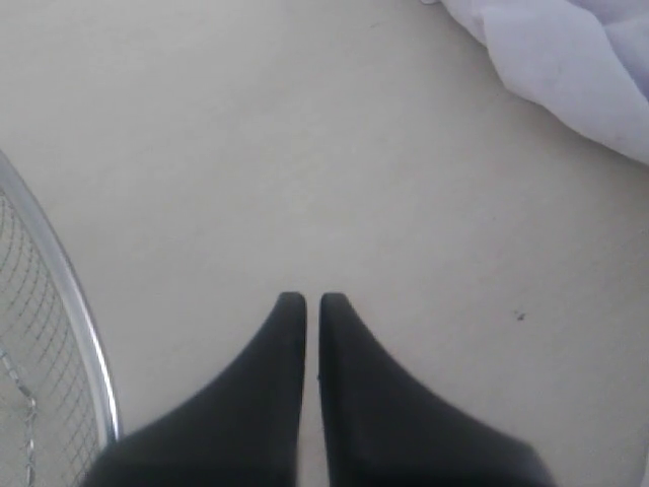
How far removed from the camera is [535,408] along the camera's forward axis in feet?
0.679

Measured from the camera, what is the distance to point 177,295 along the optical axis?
0.712 feet

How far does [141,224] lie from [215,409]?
17.8 cm

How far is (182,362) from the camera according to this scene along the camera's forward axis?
0.678 ft

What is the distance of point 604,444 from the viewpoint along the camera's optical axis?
203 mm

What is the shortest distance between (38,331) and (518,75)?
259 mm

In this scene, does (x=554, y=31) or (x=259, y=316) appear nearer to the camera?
(x=259, y=316)

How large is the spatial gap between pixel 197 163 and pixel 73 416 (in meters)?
0.119

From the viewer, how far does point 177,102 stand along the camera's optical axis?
25.4cm

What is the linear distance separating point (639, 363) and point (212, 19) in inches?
10.52

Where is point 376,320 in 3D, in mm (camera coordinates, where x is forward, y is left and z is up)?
(218, -24, -43)

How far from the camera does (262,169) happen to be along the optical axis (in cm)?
24.3

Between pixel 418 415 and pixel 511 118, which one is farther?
pixel 511 118

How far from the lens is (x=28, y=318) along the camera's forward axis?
0.687 ft

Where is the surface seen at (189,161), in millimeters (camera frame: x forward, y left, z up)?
(242, 65, 29)

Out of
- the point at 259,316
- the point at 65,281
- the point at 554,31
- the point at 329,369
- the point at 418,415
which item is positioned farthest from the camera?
the point at 554,31

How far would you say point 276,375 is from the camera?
0.076m

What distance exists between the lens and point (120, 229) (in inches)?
8.92

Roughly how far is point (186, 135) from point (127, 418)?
13.0 centimetres

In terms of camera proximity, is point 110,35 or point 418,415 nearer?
point 418,415

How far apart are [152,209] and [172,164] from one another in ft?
0.080

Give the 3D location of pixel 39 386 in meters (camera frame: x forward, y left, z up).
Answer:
(0.200, 0.112, -0.065)

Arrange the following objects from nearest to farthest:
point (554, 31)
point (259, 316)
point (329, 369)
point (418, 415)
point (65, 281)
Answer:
point (418, 415), point (329, 369), point (65, 281), point (259, 316), point (554, 31)
